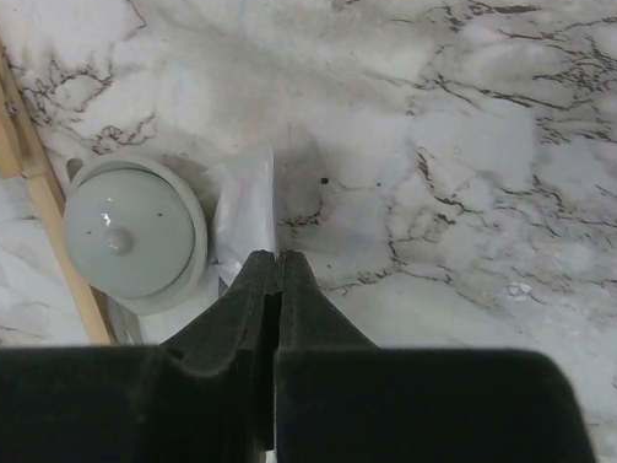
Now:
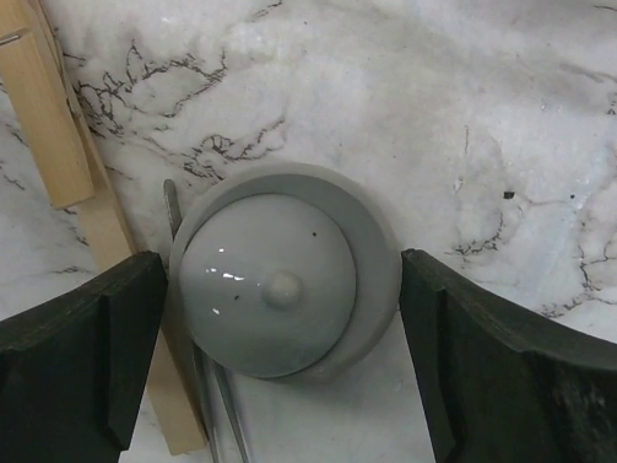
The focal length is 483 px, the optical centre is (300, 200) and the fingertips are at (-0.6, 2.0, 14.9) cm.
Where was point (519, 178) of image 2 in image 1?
[333, 167]
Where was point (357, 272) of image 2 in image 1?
[193, 228]
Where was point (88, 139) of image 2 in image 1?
[27, 129]
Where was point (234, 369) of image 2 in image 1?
[103, 290]
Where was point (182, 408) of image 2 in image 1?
[94, 313]
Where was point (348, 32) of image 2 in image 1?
[195, 47]
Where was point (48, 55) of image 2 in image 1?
out of view
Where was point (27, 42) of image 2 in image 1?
out of view
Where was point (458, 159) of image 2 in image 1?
[283, 149]
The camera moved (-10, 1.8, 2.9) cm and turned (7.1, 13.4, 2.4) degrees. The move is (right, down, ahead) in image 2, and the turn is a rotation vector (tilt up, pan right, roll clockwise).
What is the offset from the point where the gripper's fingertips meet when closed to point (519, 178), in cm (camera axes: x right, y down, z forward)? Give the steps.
Match in image 1: (333, 167)
Lens distortion: small
Without the rotation = (333, 167) rotated by (-7.1, -13.4, -2.4) degrees = (219, 228)
Parallax in x = 219 - 519 = -300 px
Pixels from centre = 219 - 300 = -81 px
Depth = (focal length × move right - pixels from centre × move ahead) / parallax = (483 × (-10) - (-81) × 2.9) / (-300) = (-4830 - (-234.9)) / (-300) = -4595.1 / (-300) = 15.3 cm
Right of the camera = (x - centre x) × depth / focal length = (519 - 300) × 15.3 / 483 = 6.9 cm
Down from the camera = (y - centre y) × depth / focal length = (178 - 200) × 15.3 / 483 = -0.7 cm
From the fingertips = (right, down, depth) - fingertips = (6.9, -0.7, 15.3) - (-0.6, 2.0, 14.9) = (7.5, -2.7, 0.4) cm
Between the fingers? no
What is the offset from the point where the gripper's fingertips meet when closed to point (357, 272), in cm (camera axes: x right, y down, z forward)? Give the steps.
Match in image 1: (193, 228)
Lens distortion: small
Without the rotation = (193, 228) rotated by (-7.1, -13.4, -2.4) degrees = (65, 302)
Parallax in x = 65 - 357 = -292 px
Pixels from centre = 65 - 300 = -235 px
Depth = (focal length × move right - pixels from centre × move ahead) / parallax = (483 × (-10) - (-235) × 2.9) / (-292) = (-4830 - (-681.5)) / (-292) = -4148.5 / (-292) = 14.2 cm
Right of the camera = (x - centre x) × depth / focal length = (357 - 300) × 14.2 / 483 = 1.7 cm
Down from the camera = (y - centre y) × depth / focal length = (272 - 200) × 14.2 / 483 = 2.1 cm
From the fingertips = (right, down, depth) - fingertips = (1.7, 2.1, 14.2) - (-0.6, 2.0, 14.9) = (2.3, 0.1, -0.7) cm
Between the fingers? maybe
